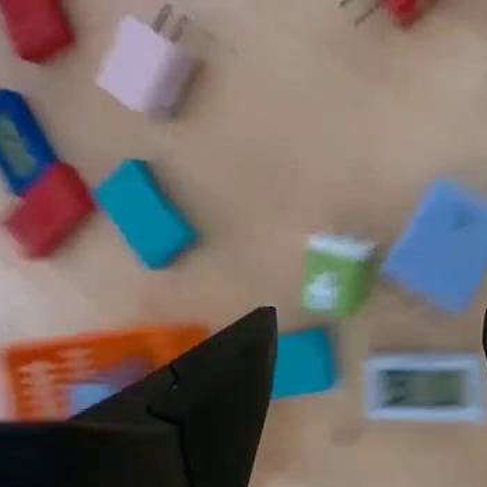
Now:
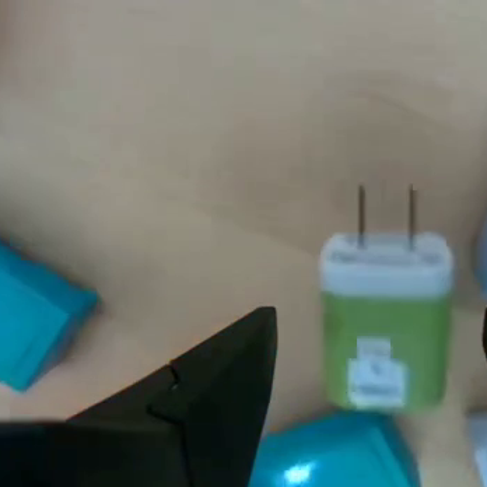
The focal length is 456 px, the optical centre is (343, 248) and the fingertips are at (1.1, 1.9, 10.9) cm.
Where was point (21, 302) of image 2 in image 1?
[167, 224]
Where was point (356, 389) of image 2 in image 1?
[311, 297]
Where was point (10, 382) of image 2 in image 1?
[149, 263]
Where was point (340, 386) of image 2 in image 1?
[304, 295]
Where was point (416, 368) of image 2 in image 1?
[344, 289]
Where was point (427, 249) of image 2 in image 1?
[361, 241]
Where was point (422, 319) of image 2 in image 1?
[349, 267]
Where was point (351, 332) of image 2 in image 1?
[315, 269]
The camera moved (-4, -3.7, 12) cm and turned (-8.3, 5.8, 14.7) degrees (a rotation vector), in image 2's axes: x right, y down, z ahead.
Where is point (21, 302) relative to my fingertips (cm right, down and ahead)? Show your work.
In image 1: (167, 224)
Lens distortion: small
Corrected for the turn = (167, 224) rotated by (8.3, -5.8, -14.7) degrees = (101, 210)
Parallax in y = 210 − 302 = -92 px
Pixels from centre = 210 − 248 = -38 px
Depth = (focal length × move down − pixels from centre × move ahead) / parallax = (456 × (-3.7) − (-38) × 12) / (-92) = (-1687.2 − (-456)) / (-92) = -1231.2 / (-92) = 13.4 cm
Right of the camera = (x − centre x) × depth / focal length = (21 − 343) × 13.4 / 456 = -9.5 cm
Down from the camera = (y − centre y) × depth / focal length = (302 − 248) × 13.4 / 456 = 1.6 cm
From the fingertips = (right, down, depth) − fingertips = (-9.5, 1.6, 13.4) − (1.1, 1.9, 10.9) = (-10.6, -0.3, 2.5) cm
Is that point where the fingertips would close? no
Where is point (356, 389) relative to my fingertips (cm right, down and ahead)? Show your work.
In image 1: (311, 297)
Lens distortion: small
Corrected for the turn = (311, 297) rotated by (8.3, -5.8, -14.7) degrees = (270, 244)
Parallax in y = 244 − 389 = -145 px
Pixels from centre = 244 − 248 = -4 px
Depth = (focal length × move down − pixels from centre × move ahead) / parallax = (456 × (-3.7) − (-4) × 12) / (-145) = (-1687.2 − (-48)) / (-145) = -1639.2 / (-145) = 11.3 cm
Right of the camera = (x − centre x) × depth / focal length = (356 − 343) × 11.3 / 456 = 0.3 cm
Down from the camera = (y − centre y) × depth / focal length = (389 − 248) × 11.3 / 456 = 3.5 cm
From the fingertips = (right, down, depth) − fingertips = (0.3, 3.5, 11.3) − (1.1, 1.9, 10.9) = (-0.8, 1.6, 0.4) cm
Is that point where the fingertips would close? maybe
